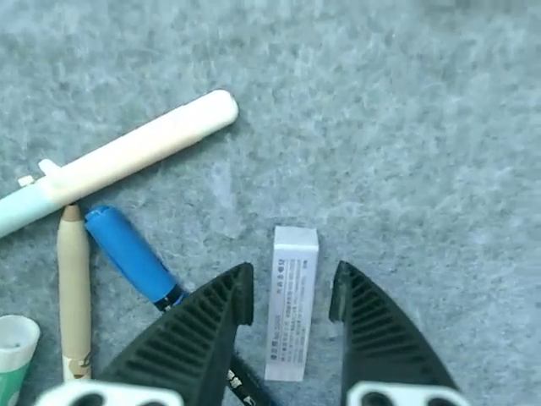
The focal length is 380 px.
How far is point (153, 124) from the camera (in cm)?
12.5
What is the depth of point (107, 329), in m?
0.162
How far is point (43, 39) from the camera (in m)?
0.123
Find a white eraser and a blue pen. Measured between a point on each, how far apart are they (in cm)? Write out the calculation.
White eraser: at (292, 304), depth ≈ 13.5 cm
Blue pen: at (132, 254), depth ≈ 14.0 cm
Gap in the image plane ≈ 6.1 cm
Depth gap = 14.0 - 13.5 = 0.5 cm
Total distance = sqrt(gap in the image plane^2 + depth gap^2) = sqrt(6.1^2 + 0.5^2) = 6.1 cm
